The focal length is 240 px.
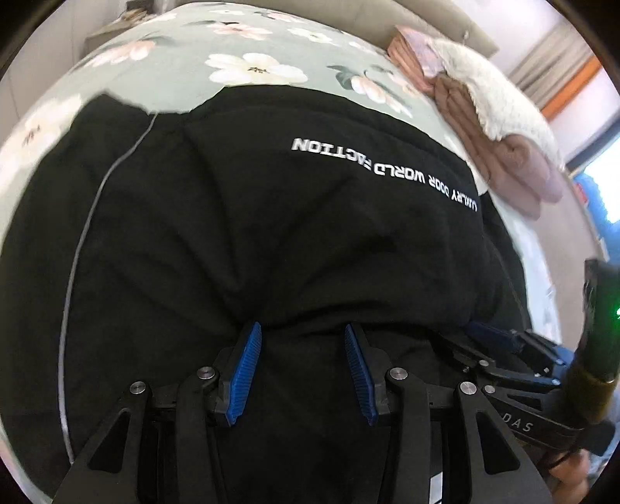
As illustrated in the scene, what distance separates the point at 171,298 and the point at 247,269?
0.043 metres

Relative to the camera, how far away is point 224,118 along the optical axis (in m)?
0.119

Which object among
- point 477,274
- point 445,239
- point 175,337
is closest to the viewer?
point 175,337

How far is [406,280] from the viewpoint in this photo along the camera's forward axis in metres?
0.125

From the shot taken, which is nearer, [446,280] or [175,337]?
[175,337]

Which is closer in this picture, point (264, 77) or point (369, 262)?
point (369, 262)

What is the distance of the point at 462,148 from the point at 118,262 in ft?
2.751

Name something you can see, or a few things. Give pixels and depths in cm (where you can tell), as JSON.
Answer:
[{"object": "black garment", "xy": [271, 233], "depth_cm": 11.9}, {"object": "green floral bedspread", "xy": [217, 42]}]

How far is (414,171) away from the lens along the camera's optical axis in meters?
0.135

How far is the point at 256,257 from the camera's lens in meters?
0.118

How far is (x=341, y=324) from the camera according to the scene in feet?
0.387

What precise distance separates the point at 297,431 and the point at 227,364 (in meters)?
0.050

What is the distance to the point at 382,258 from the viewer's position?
0.124 meters

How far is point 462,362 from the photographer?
0.111 meters

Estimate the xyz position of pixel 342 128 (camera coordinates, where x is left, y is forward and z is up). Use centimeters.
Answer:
(-2.2, 12.5, 8.2)

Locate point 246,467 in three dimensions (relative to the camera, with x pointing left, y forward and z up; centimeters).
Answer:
(2.8, 8.0, -9.4)

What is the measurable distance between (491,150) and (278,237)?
78.7 centimetres

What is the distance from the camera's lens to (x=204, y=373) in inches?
2.90
